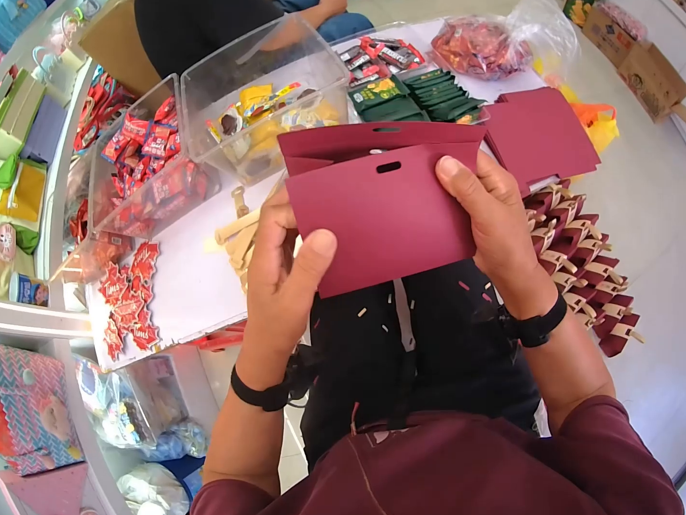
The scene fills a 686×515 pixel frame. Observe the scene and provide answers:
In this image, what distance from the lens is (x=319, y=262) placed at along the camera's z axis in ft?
0.719

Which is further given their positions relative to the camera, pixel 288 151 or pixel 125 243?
pixel 125 243

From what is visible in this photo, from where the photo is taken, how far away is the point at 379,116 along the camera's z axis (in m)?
0.415

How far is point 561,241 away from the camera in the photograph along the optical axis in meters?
0.761

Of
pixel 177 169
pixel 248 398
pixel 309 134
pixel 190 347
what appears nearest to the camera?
pixel 309 134

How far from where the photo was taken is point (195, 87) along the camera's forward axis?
0.461 meters

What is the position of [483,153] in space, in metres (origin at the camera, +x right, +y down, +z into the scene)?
(0.117, -0.086, 0.217)

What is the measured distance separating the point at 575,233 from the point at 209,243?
101.0 cm

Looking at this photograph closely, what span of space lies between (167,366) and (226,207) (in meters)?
0.634

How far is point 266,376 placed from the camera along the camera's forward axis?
253 millimetres

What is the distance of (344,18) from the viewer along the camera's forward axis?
558mm

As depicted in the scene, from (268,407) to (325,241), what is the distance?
0.184 metres

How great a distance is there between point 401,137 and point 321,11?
2.069 feet

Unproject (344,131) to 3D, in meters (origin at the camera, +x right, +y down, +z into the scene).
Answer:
(0.001, -0.089, 0.198)

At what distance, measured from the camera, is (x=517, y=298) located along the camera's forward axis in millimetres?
243

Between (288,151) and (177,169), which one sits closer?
(288,151)

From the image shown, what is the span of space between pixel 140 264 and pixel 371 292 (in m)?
0.468

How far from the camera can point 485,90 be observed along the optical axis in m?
0.466

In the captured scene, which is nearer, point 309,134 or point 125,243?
point 309,134

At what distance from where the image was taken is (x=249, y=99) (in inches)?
19.50

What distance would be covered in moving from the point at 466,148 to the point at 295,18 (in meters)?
0.447

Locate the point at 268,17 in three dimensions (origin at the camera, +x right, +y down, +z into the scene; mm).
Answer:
(-141, -445, 406)

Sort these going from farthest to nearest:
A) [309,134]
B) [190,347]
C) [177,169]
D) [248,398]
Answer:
[190,347] > [177,169] > [248,398] > [309,134]
